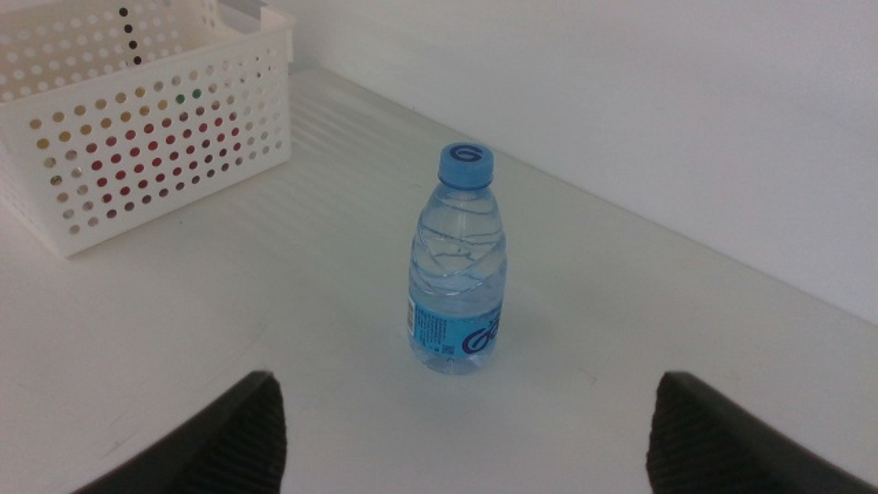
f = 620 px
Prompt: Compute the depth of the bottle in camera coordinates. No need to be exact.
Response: 37 cm

